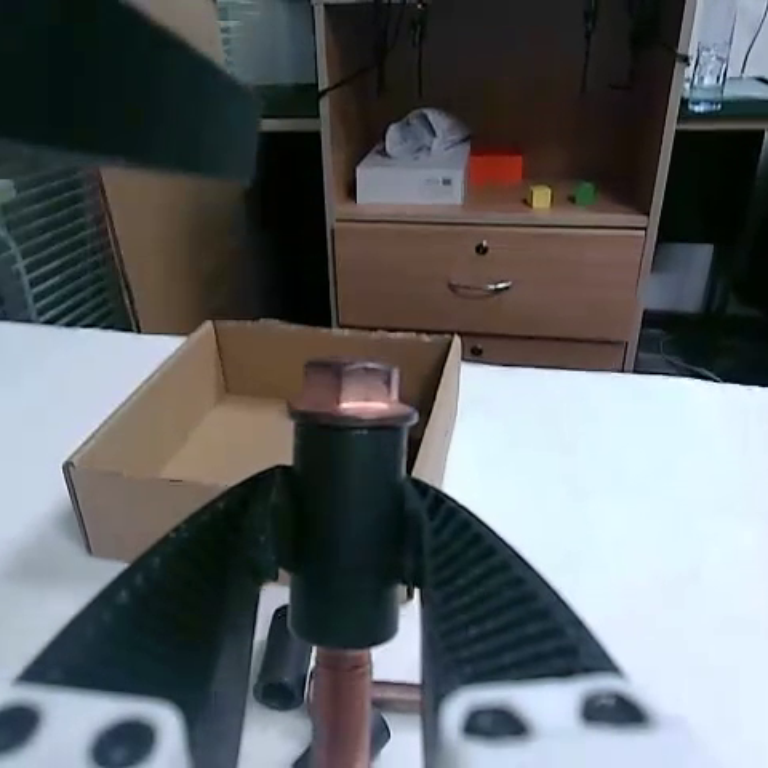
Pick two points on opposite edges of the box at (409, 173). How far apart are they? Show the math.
Real size ≈ 16.4 cm
Edge pixels: (357, 173), (466, 173)
Size in the image = 466 - 357 = 109 px
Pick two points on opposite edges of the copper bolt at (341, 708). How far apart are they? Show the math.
Real size ≈ 1.1 cm
Edge pixels: (312, 707), (370, 709)
Size in the image = √((370 - 312)² + (709 - 707)²) = 58 px
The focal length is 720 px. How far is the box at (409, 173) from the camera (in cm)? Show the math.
Depth = focal length · real size / size in the image = 720 · 16.4 / 109 = 108.3 cm
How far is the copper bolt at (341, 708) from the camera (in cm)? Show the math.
Depth = focal length · real size / size in the image = 720 · 1.1 / 58 = 13.7 cm
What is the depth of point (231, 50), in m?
1.394
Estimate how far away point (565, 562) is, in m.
0.302
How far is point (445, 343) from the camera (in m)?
0.385
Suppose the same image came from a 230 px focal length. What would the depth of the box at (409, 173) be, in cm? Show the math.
Depth = focal length · real size / size in the image = 230 · 16.4 / 109 = 34.6 cm
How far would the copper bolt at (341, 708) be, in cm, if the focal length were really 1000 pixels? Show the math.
Depth = focal length · real size / size in the image = 1000 · 1.1 / 58 = 19.0 cm
